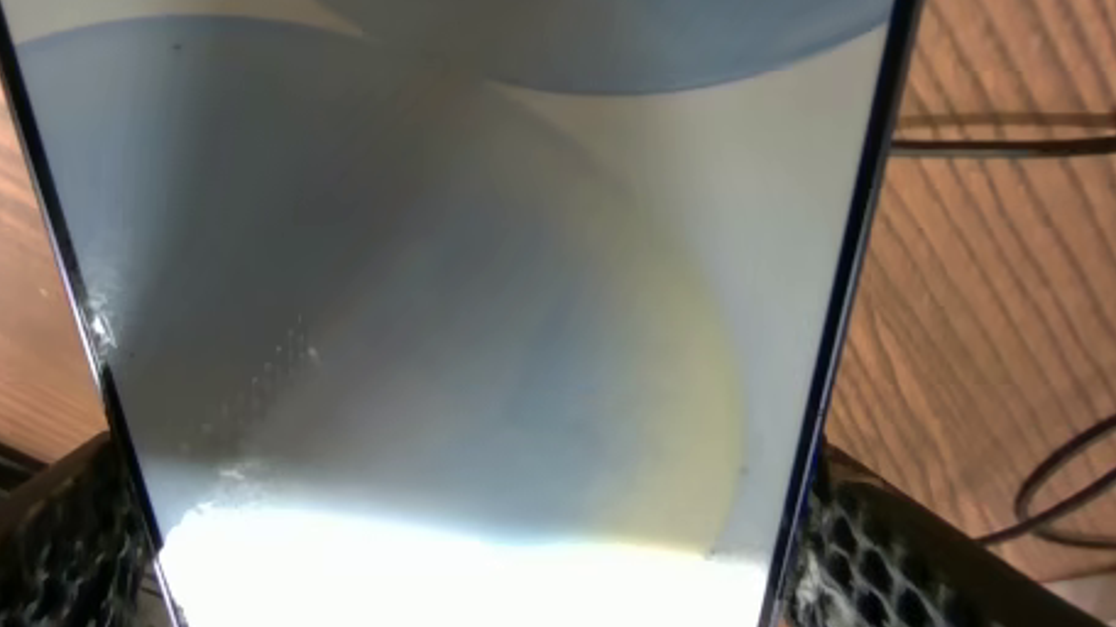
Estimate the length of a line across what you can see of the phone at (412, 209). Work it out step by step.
True size ≈ 7.5 cm
Edges: (45, 209), (870, 209)
Size in pixels = 870 - 45 = 825 px
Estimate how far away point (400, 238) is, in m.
0.074
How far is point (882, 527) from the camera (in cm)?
7.4
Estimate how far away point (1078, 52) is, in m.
0.198
